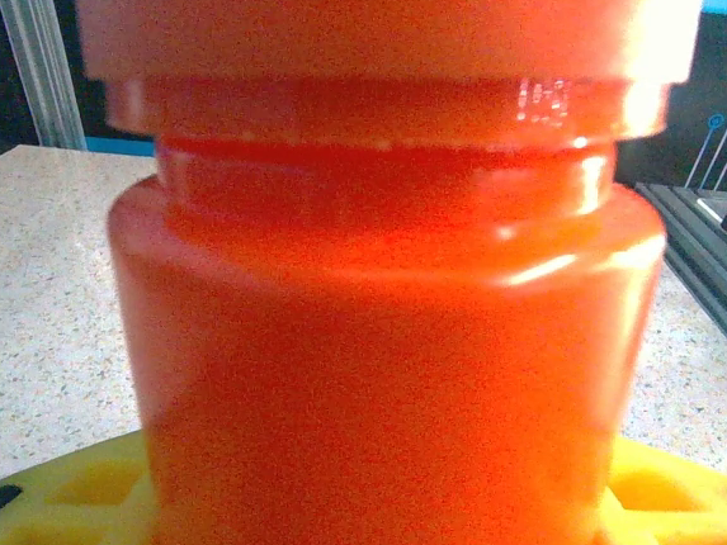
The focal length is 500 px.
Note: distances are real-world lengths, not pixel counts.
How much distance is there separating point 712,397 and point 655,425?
2.26 inches

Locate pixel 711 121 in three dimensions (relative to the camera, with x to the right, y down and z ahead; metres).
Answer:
(0.404, -0.176, 0.562)

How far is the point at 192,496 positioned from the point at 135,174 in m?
0.546

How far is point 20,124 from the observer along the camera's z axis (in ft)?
1.877

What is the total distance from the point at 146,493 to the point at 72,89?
26.33 inches

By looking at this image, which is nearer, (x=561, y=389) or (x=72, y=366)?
(x=561, y=389)

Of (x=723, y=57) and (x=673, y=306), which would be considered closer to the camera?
(x=673, y=306)

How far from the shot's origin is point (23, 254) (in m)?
0.397

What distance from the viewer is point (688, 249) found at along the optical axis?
496 millimetres

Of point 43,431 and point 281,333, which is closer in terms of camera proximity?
point 281,333

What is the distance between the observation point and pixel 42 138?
59.9 cm

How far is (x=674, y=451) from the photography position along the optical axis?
0.929 feet

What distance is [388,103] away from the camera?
0.142 ft

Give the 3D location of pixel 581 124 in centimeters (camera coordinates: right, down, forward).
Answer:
(2.1, -1.4, 4.7)

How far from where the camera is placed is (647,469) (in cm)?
6.8

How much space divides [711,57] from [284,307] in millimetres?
661

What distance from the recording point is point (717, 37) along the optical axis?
515mm

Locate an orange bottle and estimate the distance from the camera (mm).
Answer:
[376,337], 45 mm
